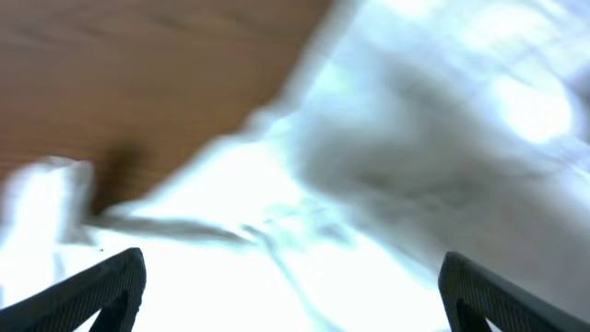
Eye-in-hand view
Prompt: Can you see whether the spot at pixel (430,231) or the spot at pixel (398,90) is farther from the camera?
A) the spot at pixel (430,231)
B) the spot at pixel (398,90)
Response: B

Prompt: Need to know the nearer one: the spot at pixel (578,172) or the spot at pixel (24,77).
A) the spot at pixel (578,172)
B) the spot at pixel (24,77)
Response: A

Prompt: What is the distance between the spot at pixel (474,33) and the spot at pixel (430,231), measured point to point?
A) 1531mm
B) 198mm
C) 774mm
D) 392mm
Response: B

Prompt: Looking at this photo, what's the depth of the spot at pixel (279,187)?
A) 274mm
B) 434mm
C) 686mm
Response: A

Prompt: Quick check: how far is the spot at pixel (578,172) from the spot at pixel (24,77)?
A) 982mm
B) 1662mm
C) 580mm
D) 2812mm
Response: C

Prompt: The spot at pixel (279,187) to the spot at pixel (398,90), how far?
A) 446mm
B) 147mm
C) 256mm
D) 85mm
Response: B

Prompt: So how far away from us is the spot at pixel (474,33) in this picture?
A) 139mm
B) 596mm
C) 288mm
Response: C

